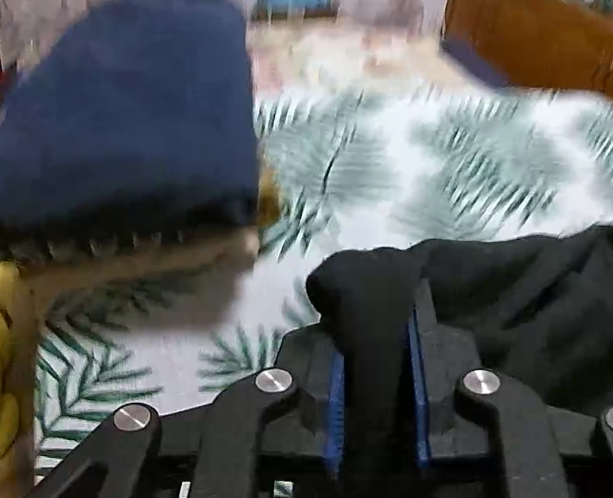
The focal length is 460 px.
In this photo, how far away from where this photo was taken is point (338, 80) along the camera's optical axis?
1120 millimetres

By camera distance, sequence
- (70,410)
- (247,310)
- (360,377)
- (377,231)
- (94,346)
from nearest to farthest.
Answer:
(360,377)
(70,410)
(94,346)
(247,310)
(377,231)

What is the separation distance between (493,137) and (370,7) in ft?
6.429

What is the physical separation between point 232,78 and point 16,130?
14.2 centimetres

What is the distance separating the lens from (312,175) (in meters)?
0.356

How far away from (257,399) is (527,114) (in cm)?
49.4

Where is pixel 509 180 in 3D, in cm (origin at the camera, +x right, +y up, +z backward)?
(17.0, 5.5, -36.3)

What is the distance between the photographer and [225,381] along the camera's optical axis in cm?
22.2

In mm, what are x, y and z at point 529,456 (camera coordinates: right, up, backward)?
(31, -32, -59)

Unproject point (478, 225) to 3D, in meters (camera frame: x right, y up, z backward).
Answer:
(0.123, 0.015, -0.319)

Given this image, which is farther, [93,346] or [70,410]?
[93,346]

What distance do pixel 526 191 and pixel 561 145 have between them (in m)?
0.119

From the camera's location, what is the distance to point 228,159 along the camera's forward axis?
23.5cm

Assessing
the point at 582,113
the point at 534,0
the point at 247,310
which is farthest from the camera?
the point at 534,0

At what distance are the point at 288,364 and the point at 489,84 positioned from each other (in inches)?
53.21

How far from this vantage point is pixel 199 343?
0.237m

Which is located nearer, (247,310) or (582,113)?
(247,310)

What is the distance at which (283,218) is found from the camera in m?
0.316

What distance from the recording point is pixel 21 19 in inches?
63.80

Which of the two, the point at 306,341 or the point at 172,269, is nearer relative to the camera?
the point at 306,341

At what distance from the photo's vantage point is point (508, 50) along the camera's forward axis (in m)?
1.809

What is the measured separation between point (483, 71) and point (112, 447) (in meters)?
1.491

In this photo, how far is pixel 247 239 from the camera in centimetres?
26.6
